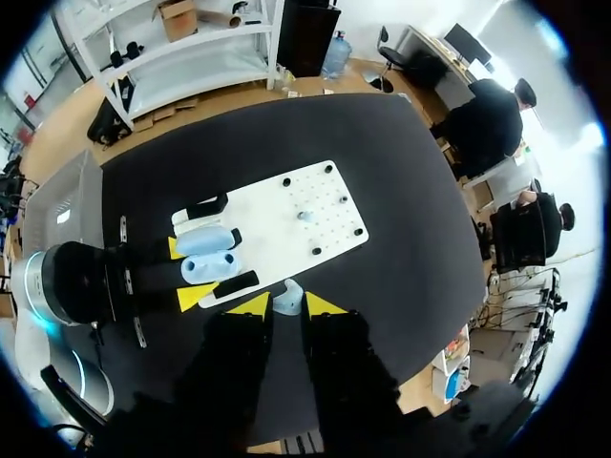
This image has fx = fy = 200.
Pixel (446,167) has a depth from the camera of 43.0 cm.
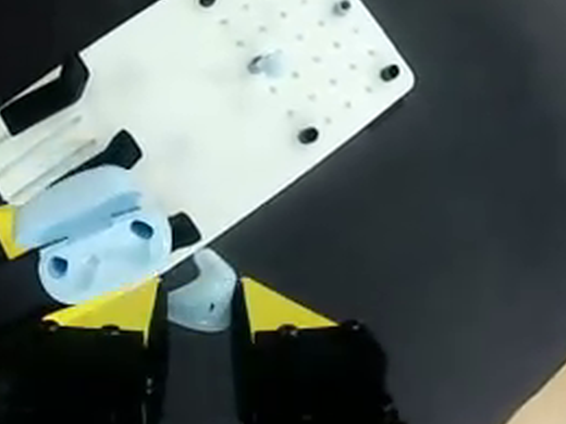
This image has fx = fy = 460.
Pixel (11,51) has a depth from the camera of 27.3 cm.
